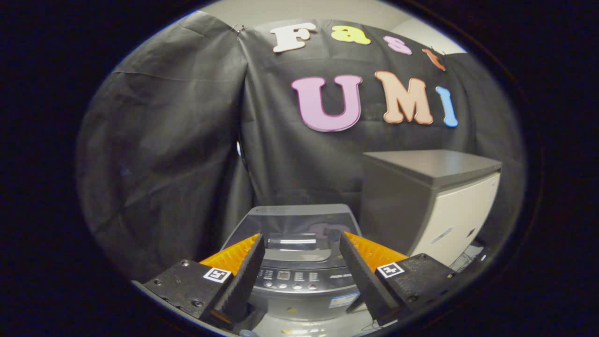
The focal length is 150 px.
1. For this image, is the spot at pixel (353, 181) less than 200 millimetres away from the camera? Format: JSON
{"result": false}
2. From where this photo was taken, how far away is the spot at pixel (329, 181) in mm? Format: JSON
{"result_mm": 488}
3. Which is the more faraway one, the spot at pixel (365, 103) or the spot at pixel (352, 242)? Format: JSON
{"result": "spot at pixel (365, 103)"}
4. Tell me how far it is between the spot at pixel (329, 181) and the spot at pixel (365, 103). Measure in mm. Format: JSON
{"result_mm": 312}
